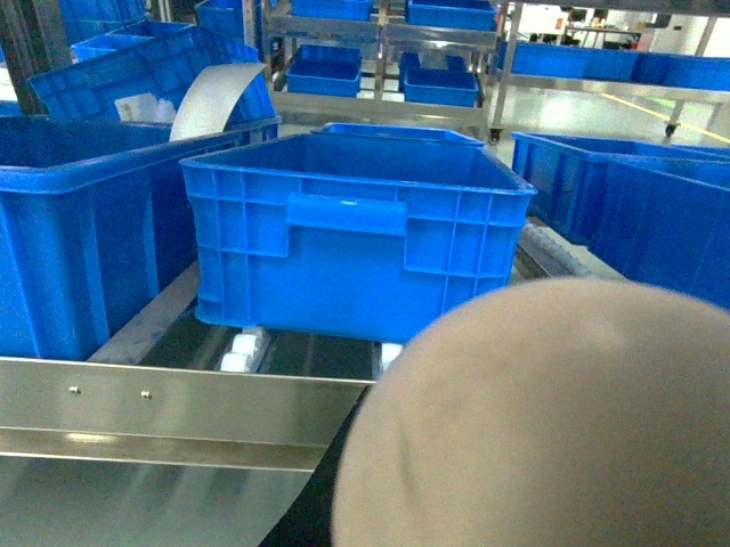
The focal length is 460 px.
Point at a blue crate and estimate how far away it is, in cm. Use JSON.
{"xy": [325, 239], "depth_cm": 41.7}
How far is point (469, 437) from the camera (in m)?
0.069
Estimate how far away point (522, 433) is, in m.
0.065
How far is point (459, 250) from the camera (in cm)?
41.1
